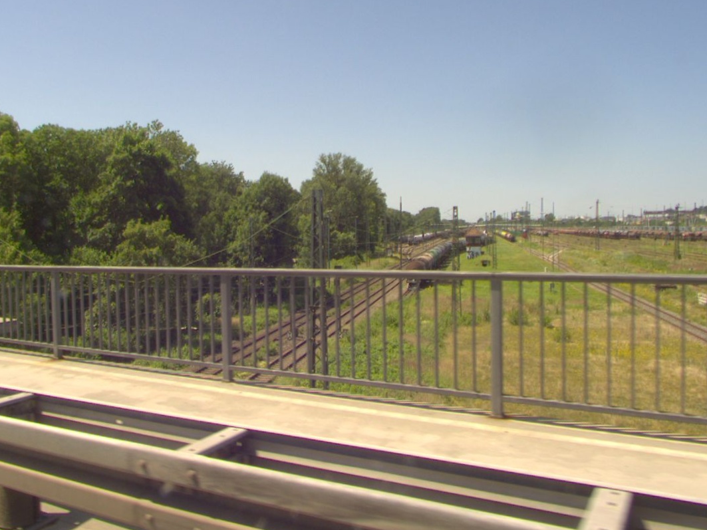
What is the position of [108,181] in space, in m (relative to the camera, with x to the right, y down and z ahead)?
(-26.76, -8.77, 68.44)

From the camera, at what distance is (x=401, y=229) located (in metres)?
55.7

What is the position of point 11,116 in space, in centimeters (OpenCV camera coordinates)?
(-3639, -1527, 6527)

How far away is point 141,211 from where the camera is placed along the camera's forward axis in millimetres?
67778

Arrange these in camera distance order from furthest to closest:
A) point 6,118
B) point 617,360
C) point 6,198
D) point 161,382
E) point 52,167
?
point 52,167, point 6,118, point 6,198, point 617,360, point 161,382

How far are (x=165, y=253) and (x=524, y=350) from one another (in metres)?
29.9

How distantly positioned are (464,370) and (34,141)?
175ft

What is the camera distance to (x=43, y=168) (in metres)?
72.4

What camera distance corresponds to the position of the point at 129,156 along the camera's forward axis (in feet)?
226

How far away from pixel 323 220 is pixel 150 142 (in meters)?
51.9

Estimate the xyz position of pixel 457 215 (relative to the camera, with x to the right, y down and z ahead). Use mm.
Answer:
(10020, -4768, 66448)

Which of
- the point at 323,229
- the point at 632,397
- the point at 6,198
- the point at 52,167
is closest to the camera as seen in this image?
the point at 323,229

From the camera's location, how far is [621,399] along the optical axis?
1507 inches

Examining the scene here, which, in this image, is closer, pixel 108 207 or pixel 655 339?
pixel 655 339

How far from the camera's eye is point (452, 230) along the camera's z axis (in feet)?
218

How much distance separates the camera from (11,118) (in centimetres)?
6533

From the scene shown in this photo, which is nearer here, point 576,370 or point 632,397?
point 632,397

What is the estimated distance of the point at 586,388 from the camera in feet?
135

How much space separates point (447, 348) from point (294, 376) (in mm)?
15866

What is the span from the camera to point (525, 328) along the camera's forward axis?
64.3 m

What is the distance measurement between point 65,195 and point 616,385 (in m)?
61.1

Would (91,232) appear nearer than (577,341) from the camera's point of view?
No

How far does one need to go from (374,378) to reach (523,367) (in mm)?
12583
